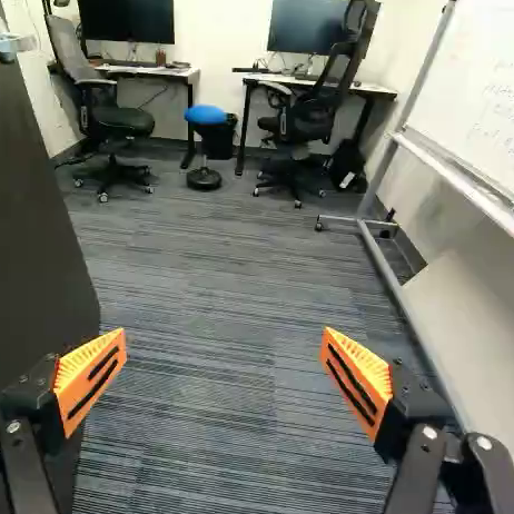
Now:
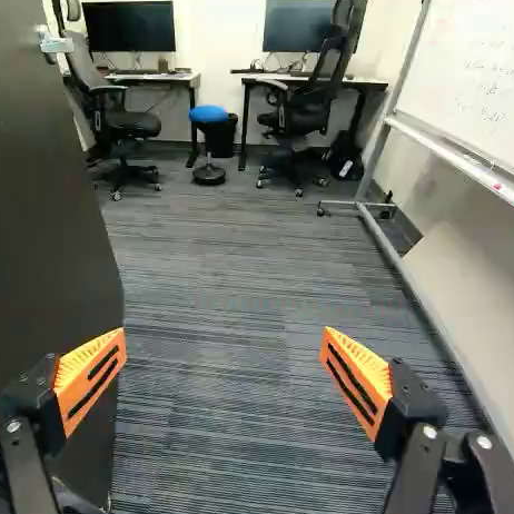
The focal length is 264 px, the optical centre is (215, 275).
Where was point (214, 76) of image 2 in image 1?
[214, 73]
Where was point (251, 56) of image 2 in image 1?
[255, 54]
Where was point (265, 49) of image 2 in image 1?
[269, 48]
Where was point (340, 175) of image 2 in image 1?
[341, 186]
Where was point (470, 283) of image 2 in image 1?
[475, 325]
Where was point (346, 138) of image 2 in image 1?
[349, 147]
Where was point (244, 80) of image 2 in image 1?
[245, 80]
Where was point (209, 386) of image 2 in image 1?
[188, 430]
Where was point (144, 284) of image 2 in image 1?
[125, 303]
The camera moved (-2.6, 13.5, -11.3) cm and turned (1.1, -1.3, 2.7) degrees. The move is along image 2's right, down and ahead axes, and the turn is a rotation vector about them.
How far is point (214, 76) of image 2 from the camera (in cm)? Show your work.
In image 1: (214, 73)
Lens distortion: small
Without the rotation = (214, 73) rotated by (-1.1, 1.3, -2.7) degrees = (211, 81)
Disparity in y = 81 - 76 = 5 px, too small to triangulate
Depth ≈ 272.9 cm
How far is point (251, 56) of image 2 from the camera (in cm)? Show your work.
In image 1: (255, 54)
Lens distortion: small
Without the rotation = (255, 54) rotated by (-1.1, 1.3, -2.7) degrees = (250, 60)
Disparity in y = 60 - 56 = 4 px, too small to triangulate
Depth ≈ 258.3 cm
